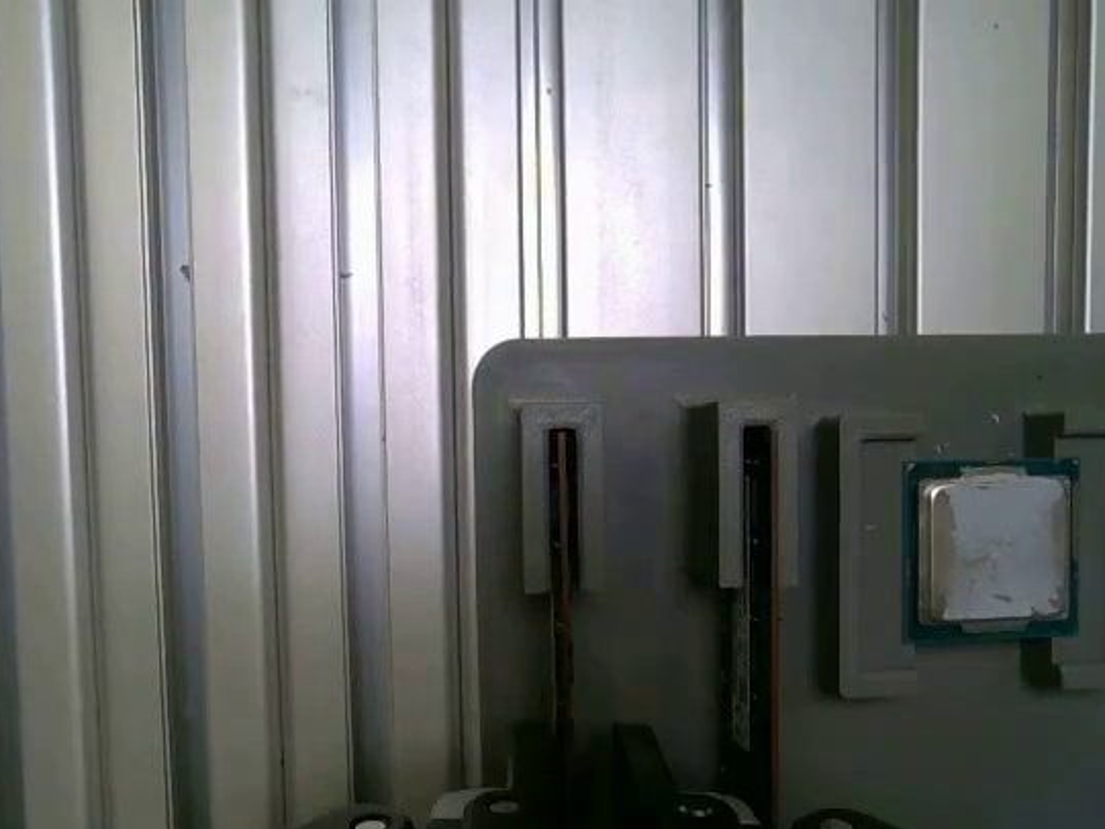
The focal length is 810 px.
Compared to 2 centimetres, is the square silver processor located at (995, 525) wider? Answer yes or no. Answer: yes
